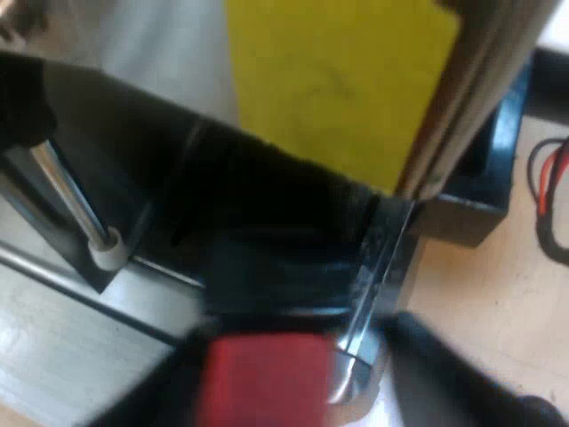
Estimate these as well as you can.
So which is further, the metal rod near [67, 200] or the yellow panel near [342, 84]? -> the metal rod
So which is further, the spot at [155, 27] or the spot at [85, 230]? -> the spot at [85, 230]
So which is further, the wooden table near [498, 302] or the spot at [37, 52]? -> the wooden table near [498, 302]
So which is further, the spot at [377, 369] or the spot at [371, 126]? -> the spot at [377, 369]
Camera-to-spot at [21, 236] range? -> 0.258 meters
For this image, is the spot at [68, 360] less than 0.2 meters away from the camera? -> no
